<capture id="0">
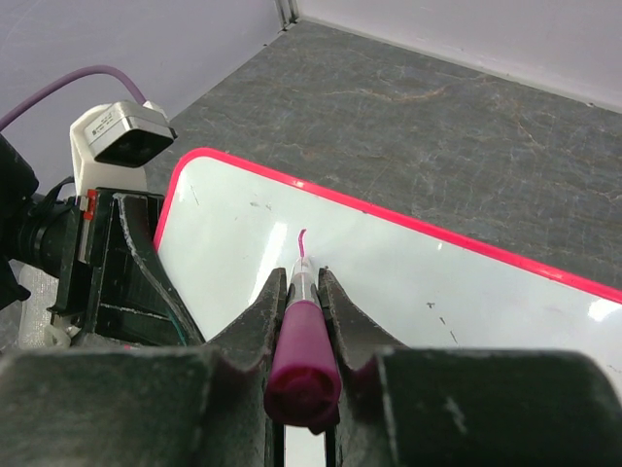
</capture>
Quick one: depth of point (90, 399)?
~1.3 in
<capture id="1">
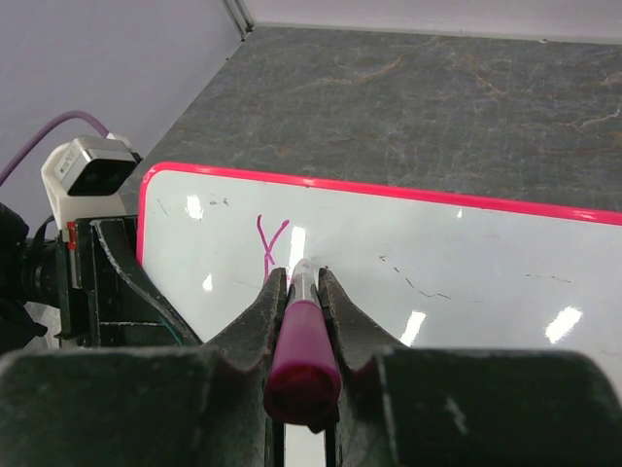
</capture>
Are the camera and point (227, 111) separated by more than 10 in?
Yes
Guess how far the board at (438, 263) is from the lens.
~8.0 in
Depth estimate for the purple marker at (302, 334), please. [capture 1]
~3.3 in
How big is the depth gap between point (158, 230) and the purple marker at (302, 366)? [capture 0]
~7.8 in
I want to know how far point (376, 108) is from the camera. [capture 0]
~21.5 in
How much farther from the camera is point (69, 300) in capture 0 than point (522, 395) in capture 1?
8.5 in
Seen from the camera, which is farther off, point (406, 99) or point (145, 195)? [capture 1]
Point (406, 99)
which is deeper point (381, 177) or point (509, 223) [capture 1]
Point (381, 177)
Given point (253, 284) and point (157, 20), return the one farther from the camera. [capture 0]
Point (157, 20)
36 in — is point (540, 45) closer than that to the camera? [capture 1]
Yes
